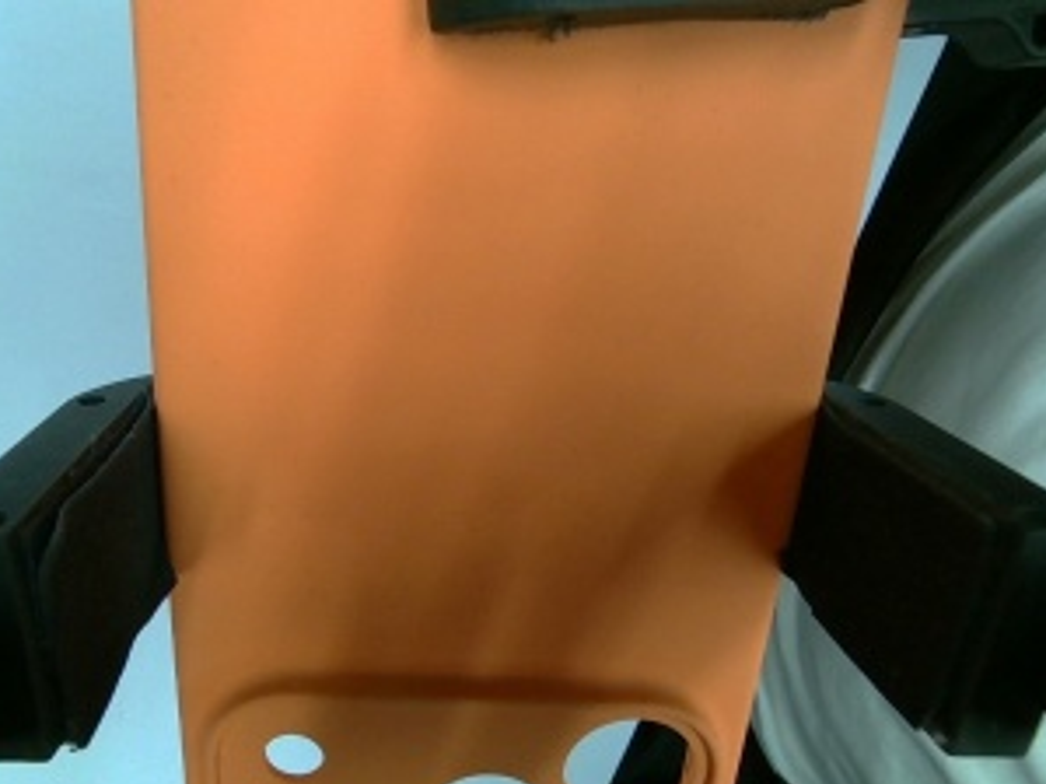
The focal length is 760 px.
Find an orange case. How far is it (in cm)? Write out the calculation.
Pixel: (502, 236)
Edge pixels: (162, 419), (809, 419)
Apparent size = 809 - 162 = 647 px
True size ≈ 6.9 cm
Distance from the camera = focal length · true size / apparent size = 760 · 6.9 / 647 = 8.1 cm
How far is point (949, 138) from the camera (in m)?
0.311
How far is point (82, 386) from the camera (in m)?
0.211
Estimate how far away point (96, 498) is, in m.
0.072
